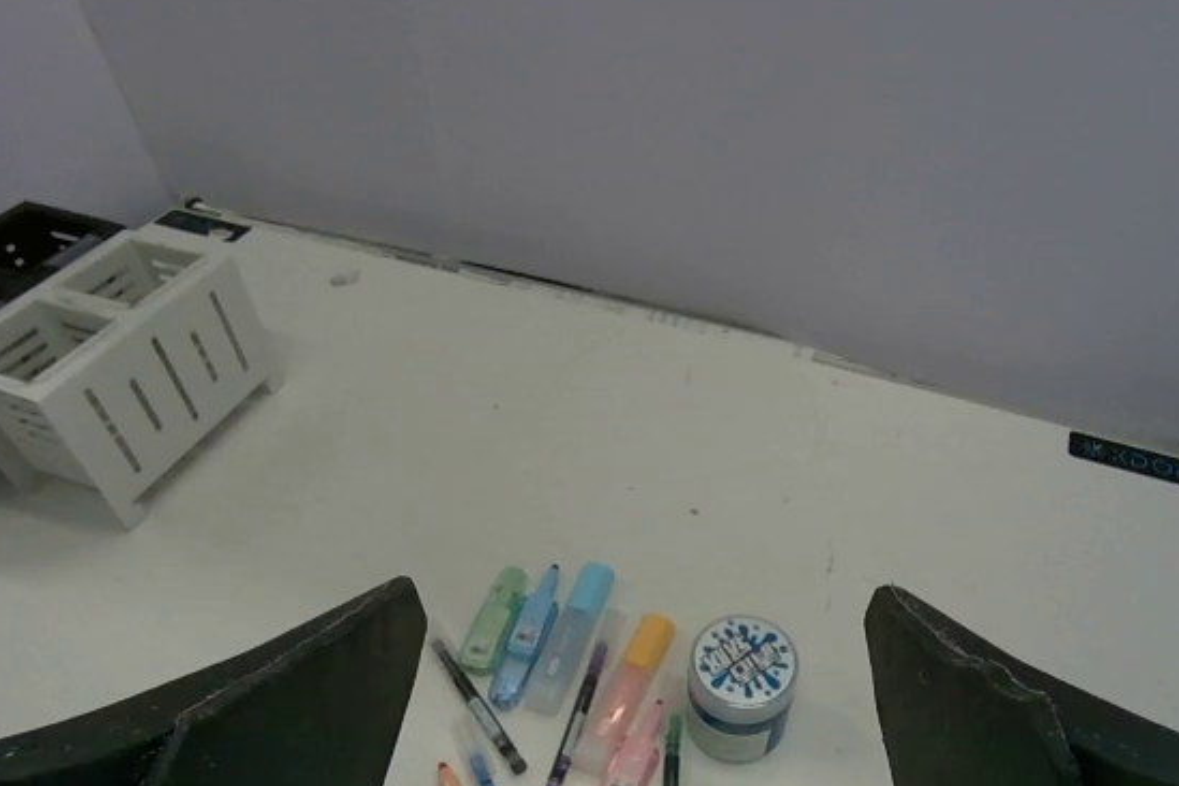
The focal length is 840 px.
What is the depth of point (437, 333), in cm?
80.1
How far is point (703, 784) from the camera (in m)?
0.510
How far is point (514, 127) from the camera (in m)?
0.772
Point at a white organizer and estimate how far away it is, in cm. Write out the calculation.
Pixel: (121, 359)
Endpoints: (60, 274), (177, 459)
Span in pixels = √((177 − 60)² + (459 − 274)²) = 219 px
True span ≈ 15.8 cm
Distance from the camera = focal length × true span ÷ span in pixels = 840 × 15.8 ÷ 219 = 60.6 cm
